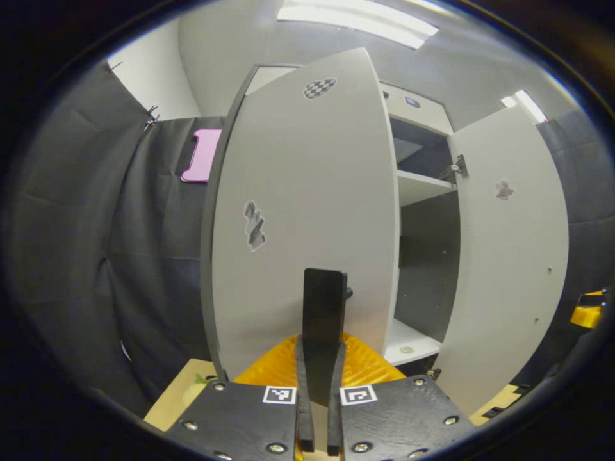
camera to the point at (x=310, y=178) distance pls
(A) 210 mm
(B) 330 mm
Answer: A
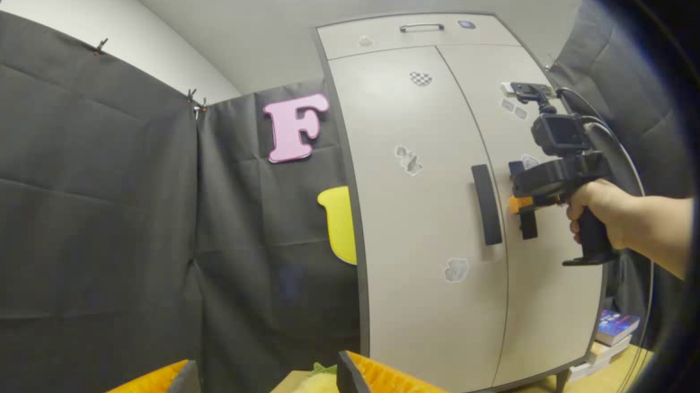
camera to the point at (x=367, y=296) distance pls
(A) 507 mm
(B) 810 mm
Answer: A
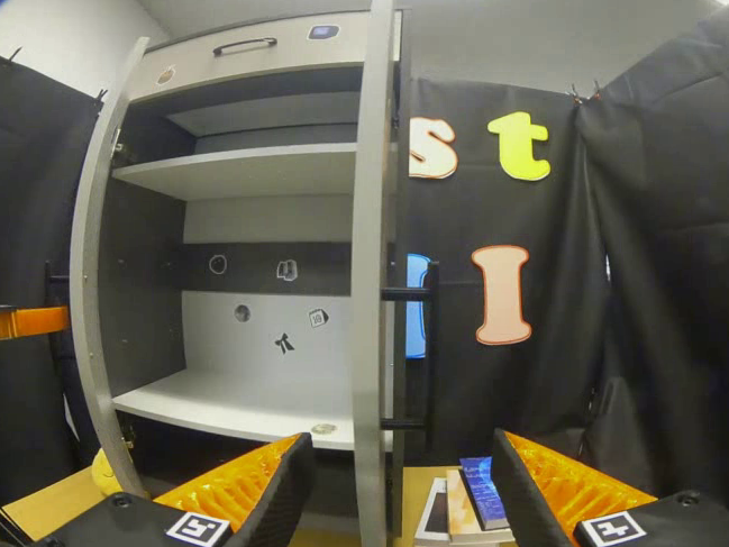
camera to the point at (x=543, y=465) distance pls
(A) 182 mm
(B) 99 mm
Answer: B
